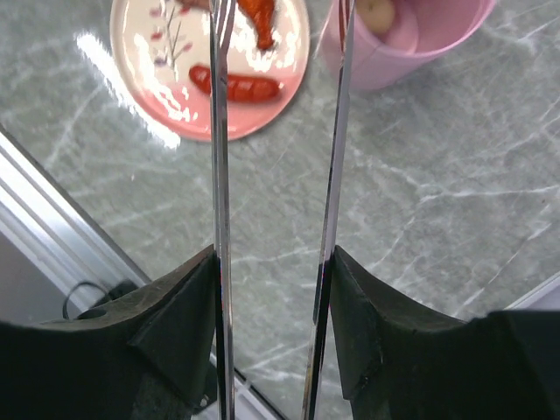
How far forward is the red sausage at (x=249, y=89), measured from the fingertips along where the gripper points?
a) 136 mm b) 406 mm c) 235 mm d) 79 mm
c)
The cream-and-pink plate at (x=160, y=37) — how far ahead of the fingertips along the approach axis?
a) 172 mm b) 60 mm c) 291 mm d) 102 mm
c)
Sideways move to line up with the red sausage at (x=249, y=89), please.
a) left: 34 mm b) right: 34 mm
a)
How far left/right must the TCP travel to sit in line with the cream-and-pink plate at (x=160, y=37)?
a) right: 131 mm b) left: 131 mm
b)
